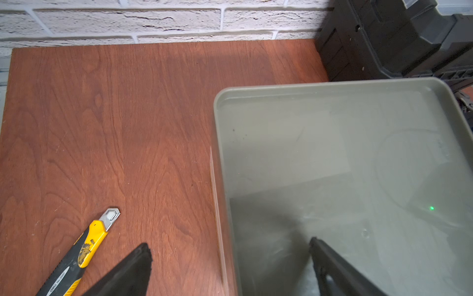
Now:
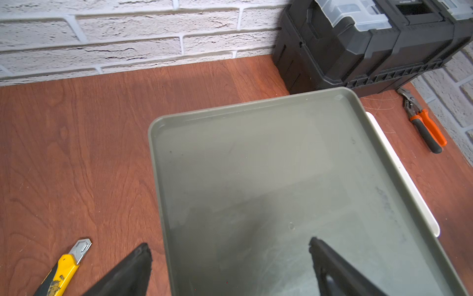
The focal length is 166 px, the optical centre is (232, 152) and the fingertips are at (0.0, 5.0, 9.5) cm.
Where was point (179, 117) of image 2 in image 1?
[246, 91]
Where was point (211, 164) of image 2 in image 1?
[277, 150]
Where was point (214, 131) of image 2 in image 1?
[281, 113]
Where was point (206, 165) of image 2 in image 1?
[271, 151]
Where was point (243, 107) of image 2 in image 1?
[315, 88]
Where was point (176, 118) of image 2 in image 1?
[242, 92]
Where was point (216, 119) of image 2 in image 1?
[284, 99]
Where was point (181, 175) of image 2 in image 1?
[244, 158]
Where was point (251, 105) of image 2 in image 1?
[325, 87]
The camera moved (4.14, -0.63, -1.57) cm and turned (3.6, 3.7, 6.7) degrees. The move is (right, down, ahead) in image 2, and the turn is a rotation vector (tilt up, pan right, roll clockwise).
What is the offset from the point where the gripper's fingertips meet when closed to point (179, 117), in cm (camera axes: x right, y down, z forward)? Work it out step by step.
In image 1: (246, 91)
Lens distortion: small
Corrected for the turn = (246, 91) rotated by (-3.6, -3.7, -6.7) degrees = (229, 102)
Shift in x = 229 - 179 = 50 px
Pixels from centre = 229 - 232 = -3 px
Depth = (focal length * move right - pixels from centre * move ahead) / shift = (166 * 4.14 - (-3) * (-1.57)) / 50 = (687.24 - 4.71) / 50 = 682.53 / 50 = 13.7 cm
Right of the camera ~ -4.4 cm
Down from the camera ~ -2.7 cm
Offset = (right, down, depth) - fingertips = (-4.4, -2.7, 13.7) - (0.0, 5.0, 9.5) = (-4.4, -7.7, 4.2) cm
Between the fingers? no
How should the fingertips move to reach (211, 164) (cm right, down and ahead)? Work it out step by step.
In image 1: (277, 150)
Lens distortion: small
Corrected for the turn = (277, 150) rotated by (-3.6, -3.7, -6.7) degrees = (266, 156)
Shift in x = 266 - 211 = 55 px
Pixels from centre = 266 - 232 = 34 px
Depth = (focal length * move right - pixels from centre * move ahead) / shift = (166 * 4.14 - 34 * (-1.57)) / 55 = (687.24 - (-53.38)) / 55 = 740.62 / 55 = 13.5 cm
Right of the camera = (x - centre x) * depth / focal length = (211 - 232) * 13.5 / 166 = -1.7 cm
Down from the camera = (y - centre y) * depth / focal length = (164 - 152) * 13.5 / 166 = 1.0 cm
Offset = (right, down, depth) - fingertips = (-1.7, 1.0, 13.5) - (0.0, 5.0, 9.5) = (-1.7, -4.0, 4.0) cm
Between the fingers? no
